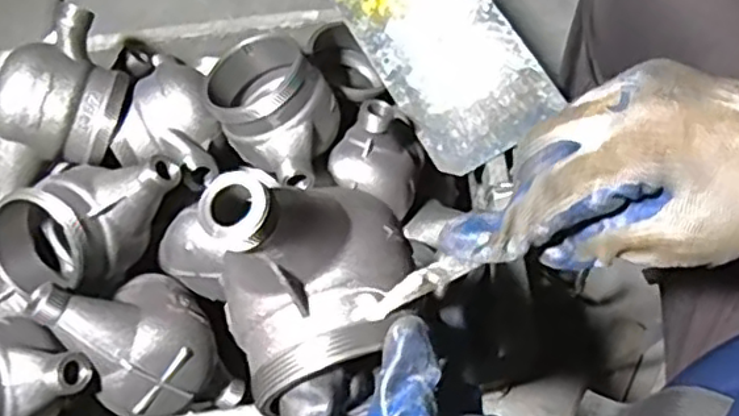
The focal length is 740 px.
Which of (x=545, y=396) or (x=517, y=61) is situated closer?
(x=517, y=61)

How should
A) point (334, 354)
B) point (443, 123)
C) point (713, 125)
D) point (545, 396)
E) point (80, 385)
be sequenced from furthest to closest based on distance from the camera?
point (545, 396) > point (443, 123) > point (80, 385) > point (334, 354) > point (713, 125)

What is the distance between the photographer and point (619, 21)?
452 millimetres

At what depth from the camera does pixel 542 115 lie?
58.6 cm

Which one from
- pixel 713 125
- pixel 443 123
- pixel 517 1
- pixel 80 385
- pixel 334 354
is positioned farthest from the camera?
pixel 517 1

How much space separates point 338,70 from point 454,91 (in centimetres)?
12.7

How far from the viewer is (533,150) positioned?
293 millimetres

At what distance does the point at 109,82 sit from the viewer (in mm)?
561

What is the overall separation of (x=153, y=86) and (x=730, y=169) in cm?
43.2

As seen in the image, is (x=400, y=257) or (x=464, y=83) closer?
(x=400, y=257)

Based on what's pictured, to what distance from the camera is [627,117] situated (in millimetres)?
250

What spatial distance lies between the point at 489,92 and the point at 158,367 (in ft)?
1.052

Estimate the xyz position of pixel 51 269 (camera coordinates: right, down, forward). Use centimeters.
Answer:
(-23.1, 4.4, 56.6)

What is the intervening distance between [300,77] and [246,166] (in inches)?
3.53

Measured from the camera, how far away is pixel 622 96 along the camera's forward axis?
0.262 m

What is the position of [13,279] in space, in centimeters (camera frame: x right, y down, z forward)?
(-24.1, 4.8, 53.2)

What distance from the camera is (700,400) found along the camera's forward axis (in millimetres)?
322

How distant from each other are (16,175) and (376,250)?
0.347 meters

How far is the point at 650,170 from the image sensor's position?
0.814 feet

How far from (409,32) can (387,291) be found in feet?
1.218

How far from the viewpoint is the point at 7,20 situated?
96.7cm

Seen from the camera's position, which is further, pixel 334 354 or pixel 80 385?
pixel 80 385

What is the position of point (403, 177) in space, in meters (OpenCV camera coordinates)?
(0.026, -0.024, 0.568)
